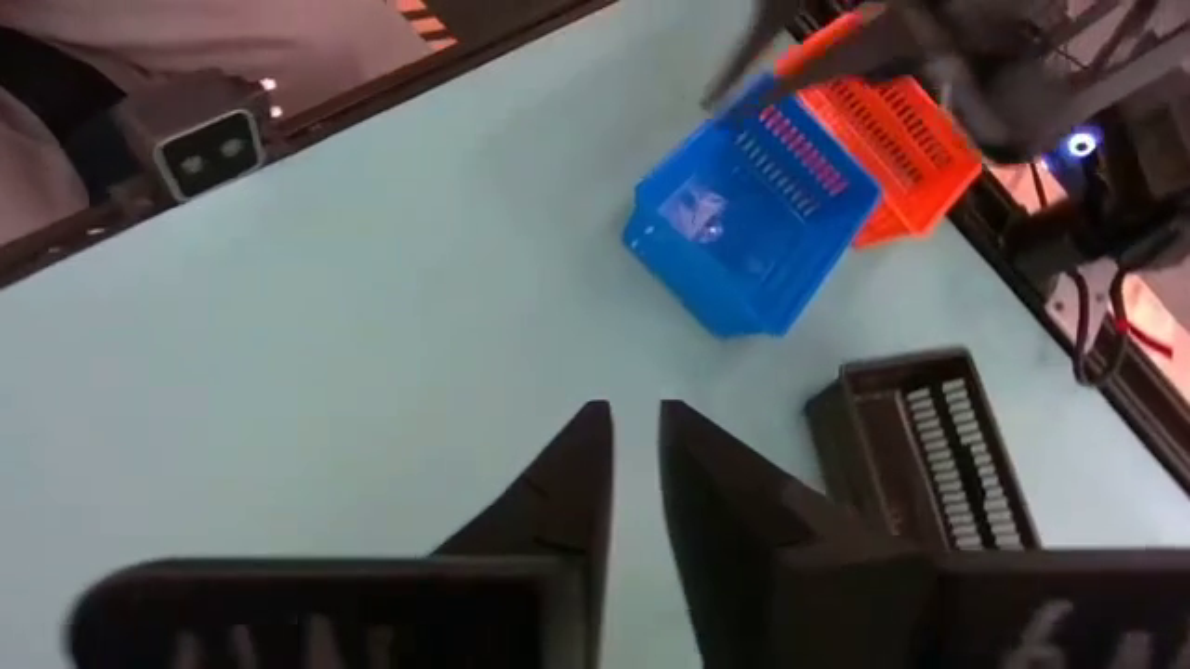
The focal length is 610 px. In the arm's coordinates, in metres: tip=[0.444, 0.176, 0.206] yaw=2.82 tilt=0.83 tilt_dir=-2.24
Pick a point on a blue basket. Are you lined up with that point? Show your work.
Blue basket: at (757, 197)
Where the gripper would land, going straight down: (459, 534)
Offset right in the image ≈ 0.186 m
Offset up in the image ≈ 0.232 m
Image right, in the arm's axes = (cos(yaw), sin(yaw)) = (cos(2.82), sin(2.82)) = (-0.949, 0.316)
Image up, in the arm's axes = (-sin(yaw), cos(yaw)) = (-0.316, -0.949)
Move = offset right * image right + offset up * image up = 0.186 * (-0.949, 0.316) + 0.232 * (-0.316, -0.949) = (-0.250, -0.161) m
Goal = tip + move = (0.444, 0.176) + (-0.250, -0.161) = (0.194, 0.015) m
Distance to move = sqrt((-0.250)^2 + (-0.161)^2) = 0.297 m
Lined up (within 0.02 m)? 0.297 >= 0.02, so no
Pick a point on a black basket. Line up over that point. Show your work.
Black basket: at (902, 424)
Where the gripper would land, going straight down: (459, 534)
Offset right in the image ≈ 0.294 m
Offset up in the image ≈ 0.081 m
Image right, in the arm's axes = (cos(yaw), sin(yaw)) = (cos(2.82), sin(2.82)) = (-0.949, 0.316)
Image up, in the arm's axes = (-sin(yaw), cos(yaw)) = (-0.316, -0.949)
Move = offset right * image right + offset up * image up = 0.294 * (-0.949, 0.316) + 0.081 * (-0.316, -0.949) = (-0.305, 0.016) m
Goal = tip + move = (0.444, 0.176) + (-0.305, 0.016) = (0.139, 0.192) m
Distance to move = sqrt((-0.305)^2 + 0.016^2) = 0.305 m
Lined up before the move (within 0.02 m)? 0.305 >= 0.02, so no
